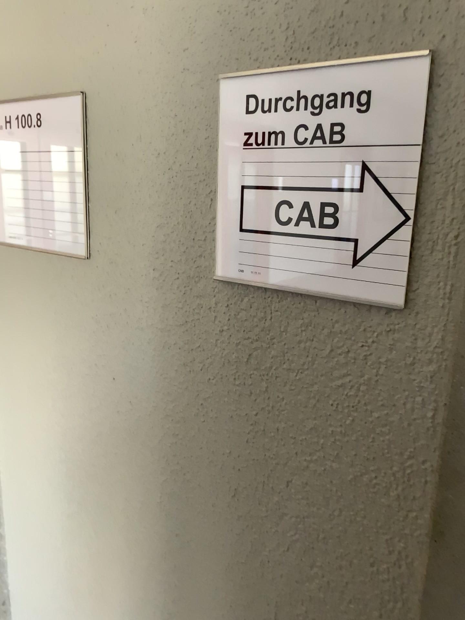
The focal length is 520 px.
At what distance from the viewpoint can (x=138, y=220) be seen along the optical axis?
2.12 ft

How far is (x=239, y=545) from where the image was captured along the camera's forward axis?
629 millimetres

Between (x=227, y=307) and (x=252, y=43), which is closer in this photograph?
(x=252, y=43)

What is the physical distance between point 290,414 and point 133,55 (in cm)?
45

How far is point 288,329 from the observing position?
55cm

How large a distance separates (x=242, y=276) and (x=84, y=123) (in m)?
0.31

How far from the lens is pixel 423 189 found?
44 cm

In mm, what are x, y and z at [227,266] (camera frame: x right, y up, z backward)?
(-4, 41, -575)

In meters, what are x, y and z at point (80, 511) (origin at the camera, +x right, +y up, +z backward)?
(-0.24, -0.33, -0.82)

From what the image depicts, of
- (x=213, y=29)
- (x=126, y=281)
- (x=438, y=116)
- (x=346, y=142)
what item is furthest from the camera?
(x=126, y=281)

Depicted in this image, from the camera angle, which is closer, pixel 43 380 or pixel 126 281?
pixel 126 281

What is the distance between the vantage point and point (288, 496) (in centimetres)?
58

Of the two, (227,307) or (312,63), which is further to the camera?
(227,307)

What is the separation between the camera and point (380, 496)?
51 centimetres

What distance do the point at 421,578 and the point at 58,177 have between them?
0.65 meters

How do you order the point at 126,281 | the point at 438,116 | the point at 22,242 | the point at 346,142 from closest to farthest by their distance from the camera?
the point at 438,116, the point at 346,142, the point at 126,281, the point at 22,242

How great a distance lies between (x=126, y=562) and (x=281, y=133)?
64 cm

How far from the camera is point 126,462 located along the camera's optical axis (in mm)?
733

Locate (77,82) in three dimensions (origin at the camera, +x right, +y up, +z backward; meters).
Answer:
(-0.20, 0.29, -0.67)

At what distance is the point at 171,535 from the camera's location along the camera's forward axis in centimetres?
70

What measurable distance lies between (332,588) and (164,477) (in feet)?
0.82

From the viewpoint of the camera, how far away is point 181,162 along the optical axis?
1.95ft

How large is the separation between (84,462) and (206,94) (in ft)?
1.83
